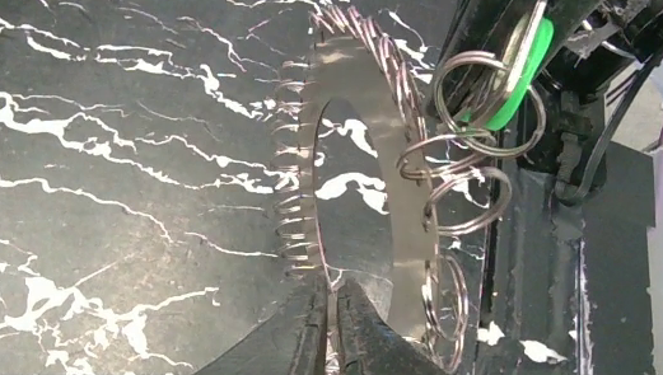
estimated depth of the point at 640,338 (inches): 14.0
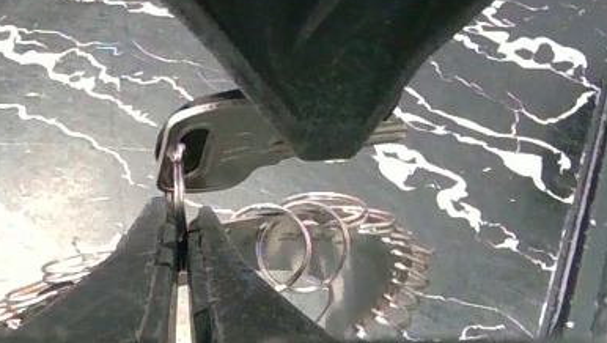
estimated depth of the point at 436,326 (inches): 11.8
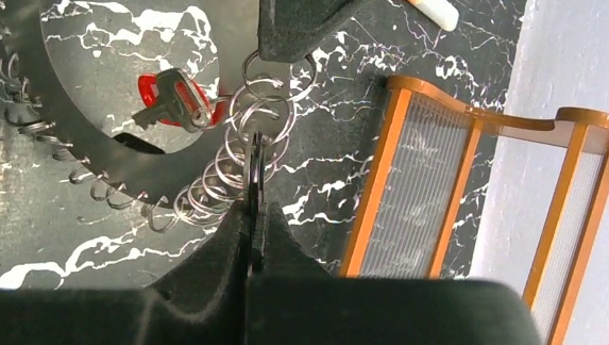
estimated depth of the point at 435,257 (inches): 21.3
